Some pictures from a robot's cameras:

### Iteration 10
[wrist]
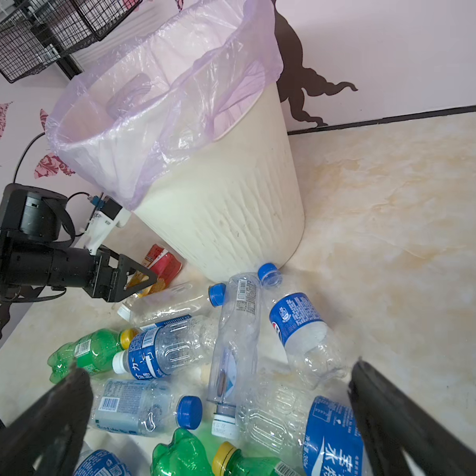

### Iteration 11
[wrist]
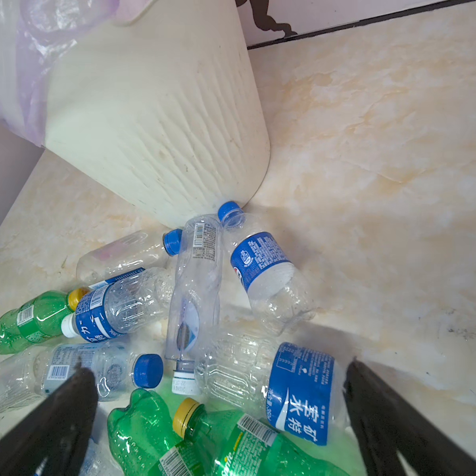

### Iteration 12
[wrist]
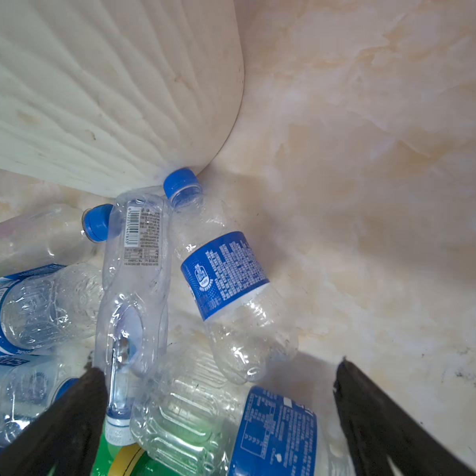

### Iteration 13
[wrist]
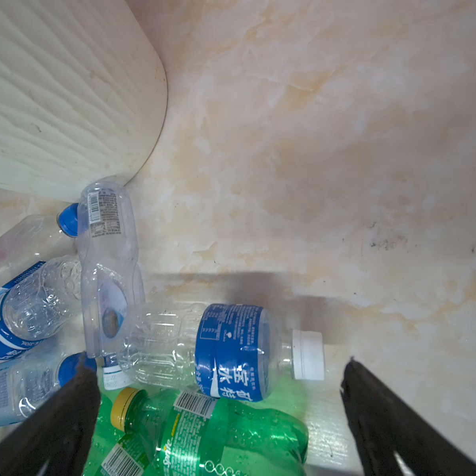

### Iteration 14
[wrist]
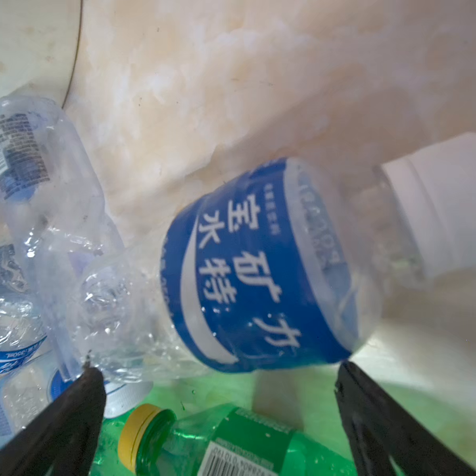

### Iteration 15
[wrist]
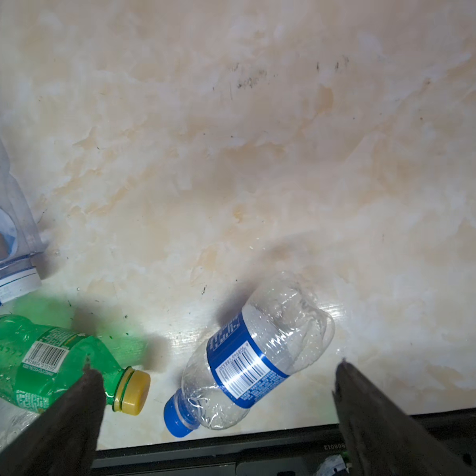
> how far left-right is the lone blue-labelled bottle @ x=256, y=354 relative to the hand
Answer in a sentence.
It's 27 mm right.
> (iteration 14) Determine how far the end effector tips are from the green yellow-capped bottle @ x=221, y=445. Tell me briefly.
44 mm from the fingertips.
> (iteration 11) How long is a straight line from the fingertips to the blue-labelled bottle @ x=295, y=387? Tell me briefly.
My estimate: 143 mm.
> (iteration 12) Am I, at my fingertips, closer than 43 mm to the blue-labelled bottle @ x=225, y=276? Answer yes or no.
no
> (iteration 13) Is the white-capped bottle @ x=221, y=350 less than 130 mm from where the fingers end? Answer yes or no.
yes
